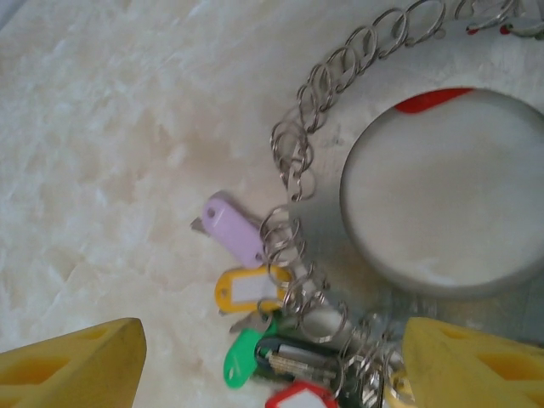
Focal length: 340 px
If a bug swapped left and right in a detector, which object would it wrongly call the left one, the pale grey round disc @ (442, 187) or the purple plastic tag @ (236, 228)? the pale grey round disc
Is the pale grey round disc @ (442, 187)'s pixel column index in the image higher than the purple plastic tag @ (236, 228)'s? yes
